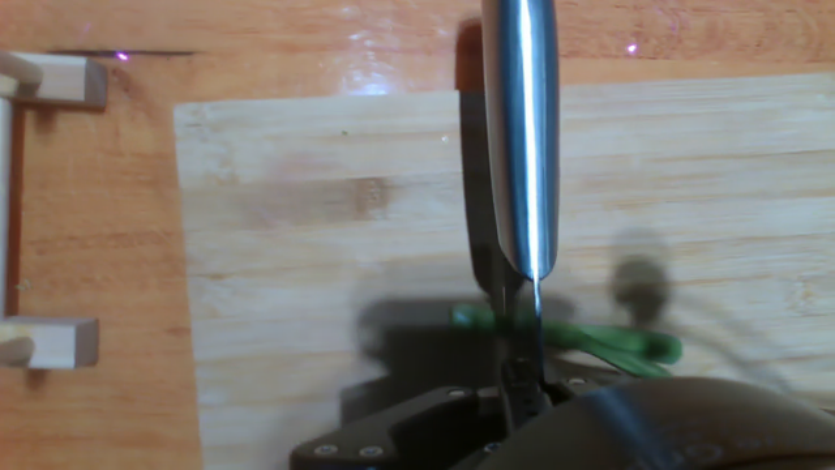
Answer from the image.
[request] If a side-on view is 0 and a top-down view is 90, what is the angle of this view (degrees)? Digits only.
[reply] 87
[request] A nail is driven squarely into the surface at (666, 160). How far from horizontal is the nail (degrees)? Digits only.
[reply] 90
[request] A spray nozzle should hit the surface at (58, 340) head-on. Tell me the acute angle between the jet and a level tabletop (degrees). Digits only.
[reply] 84
